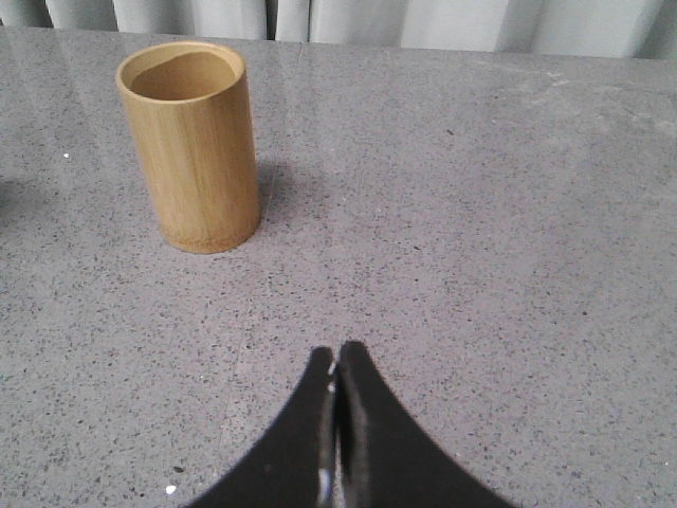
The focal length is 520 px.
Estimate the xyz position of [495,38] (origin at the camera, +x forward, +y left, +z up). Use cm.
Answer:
(64.5, -19.7, 24.9)

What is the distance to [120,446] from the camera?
29.0 cm

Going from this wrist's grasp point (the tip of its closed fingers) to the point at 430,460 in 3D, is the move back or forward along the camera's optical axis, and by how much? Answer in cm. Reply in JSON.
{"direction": "back", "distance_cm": 4.6}

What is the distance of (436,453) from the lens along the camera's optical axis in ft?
0.240

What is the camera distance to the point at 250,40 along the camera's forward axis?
65.2cm

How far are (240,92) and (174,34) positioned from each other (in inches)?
16.55

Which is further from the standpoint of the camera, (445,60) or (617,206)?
(445,60)

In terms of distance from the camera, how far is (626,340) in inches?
13.88

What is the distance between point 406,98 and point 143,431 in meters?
0.421

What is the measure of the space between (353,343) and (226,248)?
0.294 metres

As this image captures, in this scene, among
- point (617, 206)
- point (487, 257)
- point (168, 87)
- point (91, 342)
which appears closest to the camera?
point (91, 342)

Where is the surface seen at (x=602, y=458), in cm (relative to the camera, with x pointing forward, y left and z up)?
(29.4, -15.0, -12.2)

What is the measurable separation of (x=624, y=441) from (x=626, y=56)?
545mm

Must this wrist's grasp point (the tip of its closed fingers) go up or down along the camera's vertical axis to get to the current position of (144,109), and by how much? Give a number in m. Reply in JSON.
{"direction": "up", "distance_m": 0.109}

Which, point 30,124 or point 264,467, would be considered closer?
point 264,467

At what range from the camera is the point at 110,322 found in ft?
1.138

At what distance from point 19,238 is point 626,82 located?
0.642 metres

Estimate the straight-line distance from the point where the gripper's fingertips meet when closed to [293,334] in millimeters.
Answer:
233

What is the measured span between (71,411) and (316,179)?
26.1 cm

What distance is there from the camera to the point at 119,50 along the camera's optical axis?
2.030 feet

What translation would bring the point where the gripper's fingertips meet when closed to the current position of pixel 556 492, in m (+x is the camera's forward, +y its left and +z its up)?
(0.164, -0.115, -0.102)

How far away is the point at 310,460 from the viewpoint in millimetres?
72

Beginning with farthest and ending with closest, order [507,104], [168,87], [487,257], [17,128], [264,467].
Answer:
[507,104] → [17,128] → [487,257] → [168,87] → [264,467]

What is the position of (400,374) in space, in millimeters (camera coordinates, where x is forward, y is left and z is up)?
(327, -41, -83)

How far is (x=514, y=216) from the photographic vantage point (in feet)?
1.435

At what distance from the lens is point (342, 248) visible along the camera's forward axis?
0.404m

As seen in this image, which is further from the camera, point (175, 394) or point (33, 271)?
point (33, 271)
